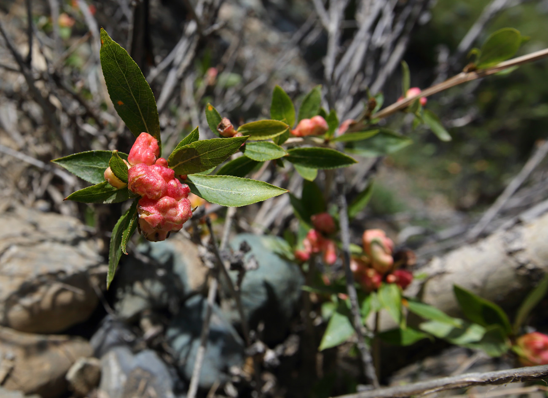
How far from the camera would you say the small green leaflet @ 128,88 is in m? 0.133 m
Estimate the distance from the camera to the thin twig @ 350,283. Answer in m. 0.197 m
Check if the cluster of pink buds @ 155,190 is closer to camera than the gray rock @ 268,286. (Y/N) Y
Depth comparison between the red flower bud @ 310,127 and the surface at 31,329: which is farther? the surface at 31,329
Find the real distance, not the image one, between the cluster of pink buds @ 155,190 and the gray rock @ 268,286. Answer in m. 0.170 m
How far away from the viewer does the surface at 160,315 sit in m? 0.286 m
